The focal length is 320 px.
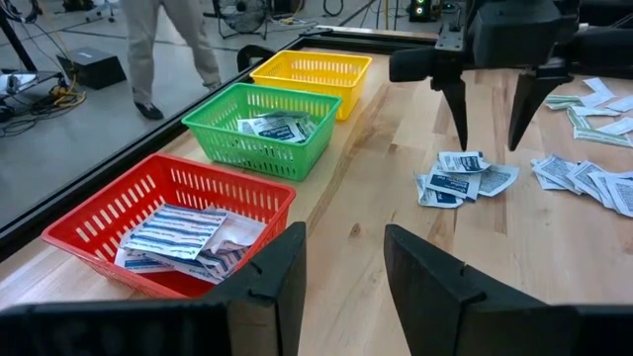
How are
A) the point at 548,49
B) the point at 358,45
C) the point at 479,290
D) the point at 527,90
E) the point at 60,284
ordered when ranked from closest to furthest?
the point at 479,290 < the point at 548,49 < the point at 60,284 < the point at 527,90 < the point at 358,45

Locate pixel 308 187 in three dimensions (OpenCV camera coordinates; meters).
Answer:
(-0.012, 0.007, 0.343)

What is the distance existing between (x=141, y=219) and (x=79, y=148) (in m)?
2.191

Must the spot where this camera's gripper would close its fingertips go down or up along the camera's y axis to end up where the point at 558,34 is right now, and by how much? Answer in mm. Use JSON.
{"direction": "up", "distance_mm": 117}

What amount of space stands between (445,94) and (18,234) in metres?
0.410

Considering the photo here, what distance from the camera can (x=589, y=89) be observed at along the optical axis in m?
0.499

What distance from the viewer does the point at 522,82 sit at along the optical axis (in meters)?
0.294

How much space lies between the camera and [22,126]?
2265mm

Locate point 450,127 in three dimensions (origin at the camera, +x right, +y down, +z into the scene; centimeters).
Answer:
(17.5, -7.2, 42.7)

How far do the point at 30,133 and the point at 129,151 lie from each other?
8.303ft

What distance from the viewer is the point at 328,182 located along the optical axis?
0.347m

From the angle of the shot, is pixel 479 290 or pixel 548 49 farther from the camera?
pixel 548 49

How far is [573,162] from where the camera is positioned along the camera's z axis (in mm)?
358

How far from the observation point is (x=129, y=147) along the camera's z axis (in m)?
0.380

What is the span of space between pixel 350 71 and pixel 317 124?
145mm

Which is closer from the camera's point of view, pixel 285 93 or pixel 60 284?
pixel 60 284

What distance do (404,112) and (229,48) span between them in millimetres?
3332

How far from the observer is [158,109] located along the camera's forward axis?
232.7 centimetres

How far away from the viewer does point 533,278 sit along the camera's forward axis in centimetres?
24.8

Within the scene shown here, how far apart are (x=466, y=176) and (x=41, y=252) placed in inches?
16.29

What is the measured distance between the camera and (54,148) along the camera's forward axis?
79.19 inches

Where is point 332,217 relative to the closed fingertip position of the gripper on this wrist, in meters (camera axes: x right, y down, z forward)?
(0.003, 0.016, 0.198)

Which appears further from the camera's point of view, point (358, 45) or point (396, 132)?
point (358, 45)

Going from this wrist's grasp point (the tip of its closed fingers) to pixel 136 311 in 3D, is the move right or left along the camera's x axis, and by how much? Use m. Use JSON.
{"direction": "left", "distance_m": 0.030}

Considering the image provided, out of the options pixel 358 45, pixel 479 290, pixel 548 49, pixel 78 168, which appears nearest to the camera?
pixel 479 290

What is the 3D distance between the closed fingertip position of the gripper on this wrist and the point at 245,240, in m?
0.163

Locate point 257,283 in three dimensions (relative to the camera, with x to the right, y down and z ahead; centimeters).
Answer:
(-1.3, 2.1, 6.5)
